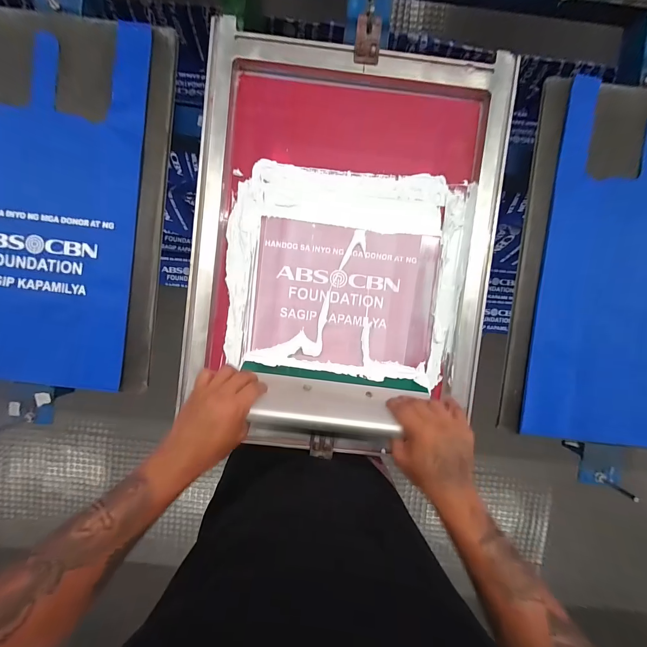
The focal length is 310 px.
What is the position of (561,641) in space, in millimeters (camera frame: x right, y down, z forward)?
(229, 306, 300)

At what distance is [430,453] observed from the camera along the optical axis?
1.227ft

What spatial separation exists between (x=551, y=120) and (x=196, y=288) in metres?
0.624

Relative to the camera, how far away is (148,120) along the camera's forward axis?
0.505m

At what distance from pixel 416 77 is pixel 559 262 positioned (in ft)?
1.722

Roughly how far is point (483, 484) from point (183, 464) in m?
1.611

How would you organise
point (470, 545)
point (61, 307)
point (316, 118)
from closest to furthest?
1. point (470, 545)
2. point (316, 118)
3. point (61, 307)

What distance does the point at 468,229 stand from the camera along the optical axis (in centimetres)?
51.1

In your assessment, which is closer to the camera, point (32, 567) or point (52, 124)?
point (32, 567)

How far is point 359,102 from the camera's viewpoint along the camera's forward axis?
1.631ft

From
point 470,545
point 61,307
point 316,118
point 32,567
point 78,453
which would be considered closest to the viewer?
point 32,567

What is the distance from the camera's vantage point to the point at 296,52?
477 millimetres

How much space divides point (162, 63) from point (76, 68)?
148mm

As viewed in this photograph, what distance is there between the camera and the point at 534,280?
534mm

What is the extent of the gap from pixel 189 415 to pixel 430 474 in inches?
11.63

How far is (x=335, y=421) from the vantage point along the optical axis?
0.433 m

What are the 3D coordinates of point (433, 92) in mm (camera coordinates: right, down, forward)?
(172, -363, 488)

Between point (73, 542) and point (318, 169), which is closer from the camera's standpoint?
point (73, 542)

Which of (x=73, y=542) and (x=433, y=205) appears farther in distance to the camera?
(x=433, y=205)

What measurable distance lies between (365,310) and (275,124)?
1.108 feet

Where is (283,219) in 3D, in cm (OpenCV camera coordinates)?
(-6.7, -17.2, 51.5)

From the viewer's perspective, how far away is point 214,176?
1.591 feet

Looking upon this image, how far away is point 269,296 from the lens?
1.722ft
